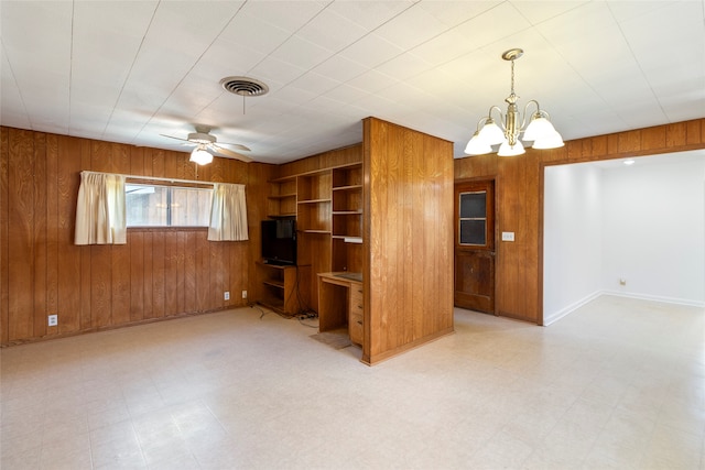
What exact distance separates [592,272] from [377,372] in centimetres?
542

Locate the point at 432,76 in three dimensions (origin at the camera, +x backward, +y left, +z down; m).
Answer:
(-2.49, -0.60, -1.20)

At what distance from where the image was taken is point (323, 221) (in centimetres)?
528

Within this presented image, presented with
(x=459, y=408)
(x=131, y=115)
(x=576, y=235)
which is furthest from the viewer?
(x=576, y=235)

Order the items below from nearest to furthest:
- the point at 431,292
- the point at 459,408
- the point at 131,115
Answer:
the point at 459,408
the point at 131,115
the point at 431,292

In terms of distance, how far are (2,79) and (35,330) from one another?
3014 mm

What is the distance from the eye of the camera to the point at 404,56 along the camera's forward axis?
2201 millimetres

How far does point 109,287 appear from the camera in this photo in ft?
14.8

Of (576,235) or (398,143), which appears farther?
(576,235)

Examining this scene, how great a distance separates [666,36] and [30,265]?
248 inches

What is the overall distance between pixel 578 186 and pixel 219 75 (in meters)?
5.85

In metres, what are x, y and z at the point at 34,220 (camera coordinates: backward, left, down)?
(-3.99, 3.86, -0.17)

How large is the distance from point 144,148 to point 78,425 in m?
3.68

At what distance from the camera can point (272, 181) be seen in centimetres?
602

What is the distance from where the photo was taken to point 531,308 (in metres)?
4.77

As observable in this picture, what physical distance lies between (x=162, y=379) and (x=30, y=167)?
10.2ft

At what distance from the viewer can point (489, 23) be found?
6.02ft

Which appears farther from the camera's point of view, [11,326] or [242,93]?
[11,326]

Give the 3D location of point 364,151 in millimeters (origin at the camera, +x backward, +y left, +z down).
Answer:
(-3379, -119, -861)

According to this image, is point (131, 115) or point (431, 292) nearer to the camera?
point (131, 115)

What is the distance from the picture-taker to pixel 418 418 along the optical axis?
7.99 ft

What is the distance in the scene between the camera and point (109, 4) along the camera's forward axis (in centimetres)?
169

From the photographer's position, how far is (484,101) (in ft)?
9.77
